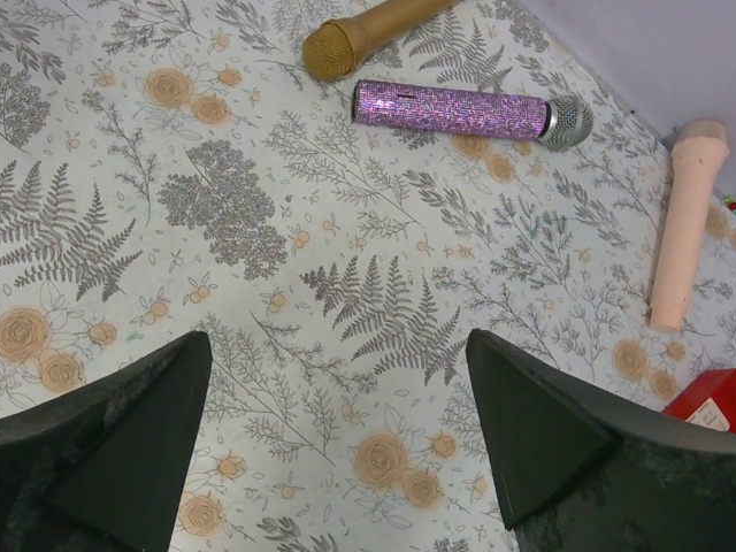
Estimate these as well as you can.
how about the surface at <593, 280>, is it farther than 200 millimetres from the camera
(yes/no)
Answer:
yes
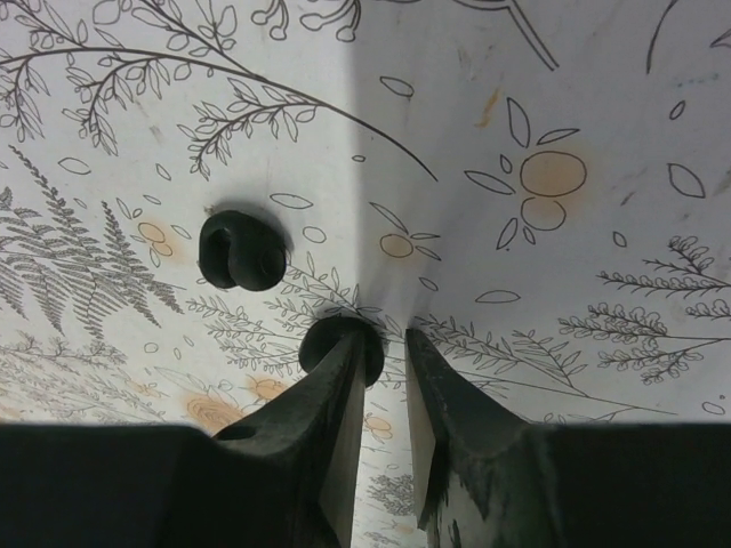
how about the surface at <370, 512>, is it farther than 400 millimetres from the camera
(yes/no)
Answer:
no
